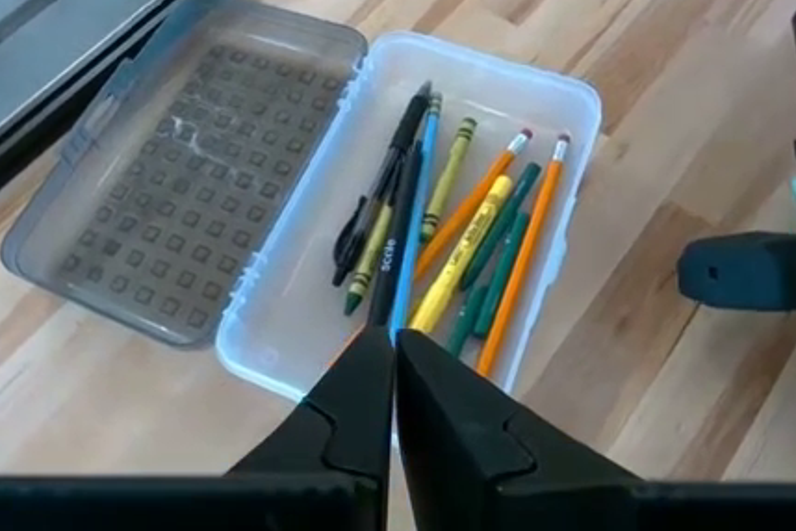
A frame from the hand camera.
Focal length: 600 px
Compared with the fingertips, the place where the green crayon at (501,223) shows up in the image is higher.
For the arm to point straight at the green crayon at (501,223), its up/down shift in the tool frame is 38 mm down.
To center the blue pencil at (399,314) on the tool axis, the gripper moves 17 mm right and 72 mm down.
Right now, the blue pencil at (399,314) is 186 mm from the gripper tips.
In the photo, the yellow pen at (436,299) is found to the right of the gripper.
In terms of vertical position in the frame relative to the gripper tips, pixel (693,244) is further up.
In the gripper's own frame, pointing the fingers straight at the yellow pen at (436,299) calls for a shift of 35 mm right and 67 mm down.
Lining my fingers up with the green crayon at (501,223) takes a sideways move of 74 mm right.
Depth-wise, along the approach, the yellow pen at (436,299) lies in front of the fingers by 178 mm.
